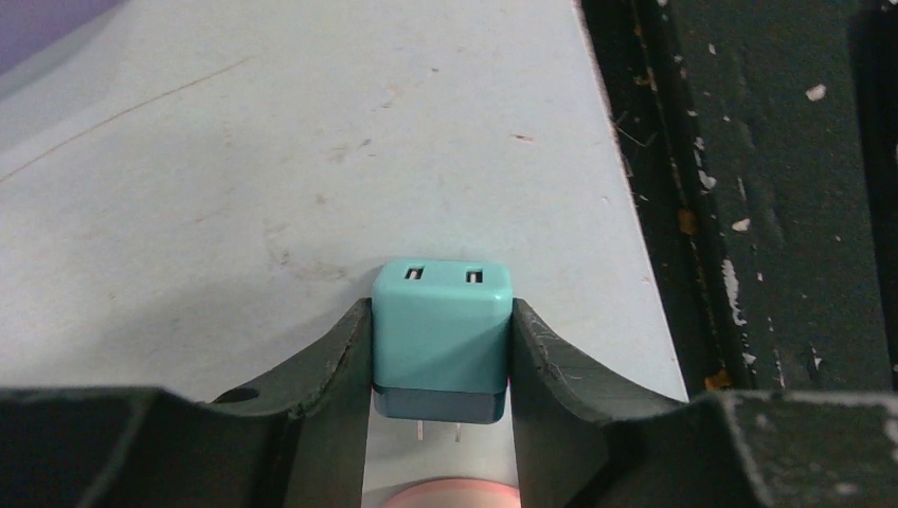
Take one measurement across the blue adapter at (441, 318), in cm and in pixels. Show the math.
Real size ≈ 4.8 cm
Endpoints: (436, 420), (444, 260)
Size in pixels = sqrt((444 - 436)^2 + (420 - 260)^2) = 160 px
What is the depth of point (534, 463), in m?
0.102
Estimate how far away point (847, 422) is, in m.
0.033
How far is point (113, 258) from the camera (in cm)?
17.1
